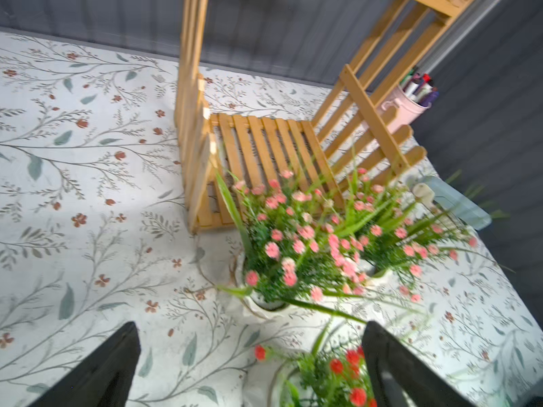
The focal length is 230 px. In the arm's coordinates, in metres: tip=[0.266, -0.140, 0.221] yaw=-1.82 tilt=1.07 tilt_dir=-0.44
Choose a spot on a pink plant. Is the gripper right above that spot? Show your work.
Pink plant: pixel (271, 248)
Where the gripper would land: (189, 348)
Error right in the image ≈ 0.037 m
Error up in the image ≈ 0.060 m
Image right, in the arm's axes = (cos(yaw), sin(yaw)) = (cos(-1.82), sin(-1.82)) = (-0.247, -0.969)
Image up, in the arm's axes = (-sin(yaw), cos(yaw)) = (0.969, -0.247)
Move = error right × image right + error up × image up = 0.037 × (-0.247, -0.969) + 0.060 × (0.969, -0.247) = (0.049, -0.051) m
Goal = tip + move = (0.266, -0.140) + (0.049, -0.051) = (0.315, -0.191) m
Length of the move = √(0.049² + (-0.051)²) = 0.071 m
Lined up (within 0.02 m)? 0.071 ≥ 0.02, so no
